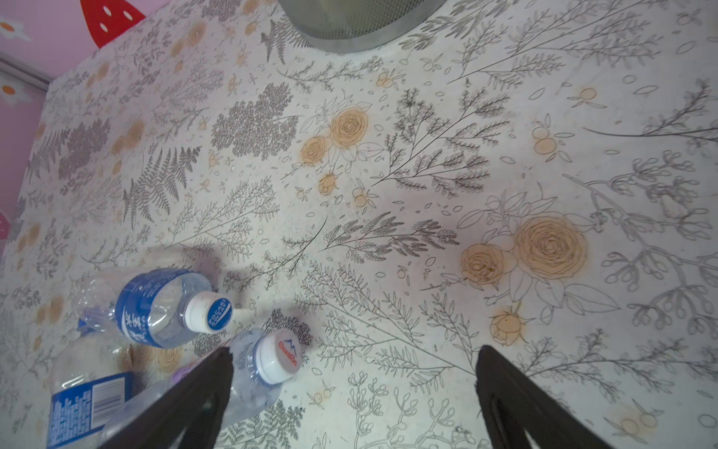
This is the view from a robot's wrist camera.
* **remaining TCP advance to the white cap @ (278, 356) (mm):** 55
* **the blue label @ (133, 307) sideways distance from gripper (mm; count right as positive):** -185
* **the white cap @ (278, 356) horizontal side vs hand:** left
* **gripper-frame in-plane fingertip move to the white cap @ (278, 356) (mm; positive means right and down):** (-55, 70)
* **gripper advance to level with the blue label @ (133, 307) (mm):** 92
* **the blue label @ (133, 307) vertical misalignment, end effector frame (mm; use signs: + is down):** 65
